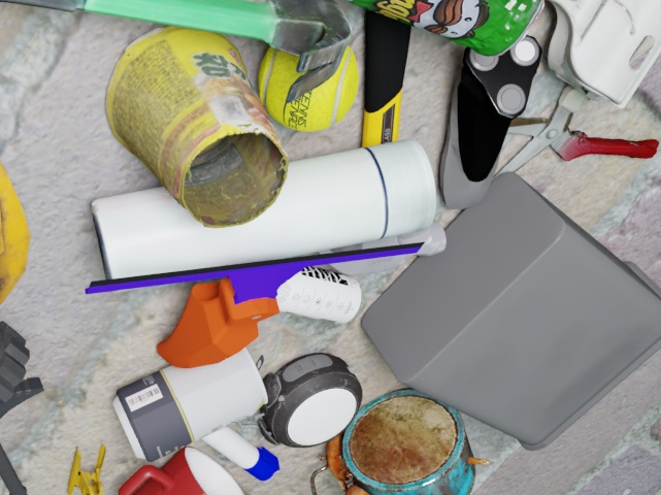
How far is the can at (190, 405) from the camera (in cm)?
76.4
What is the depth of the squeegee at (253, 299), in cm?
67.7
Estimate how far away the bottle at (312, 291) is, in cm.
74.7
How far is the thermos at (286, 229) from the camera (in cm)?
65.0
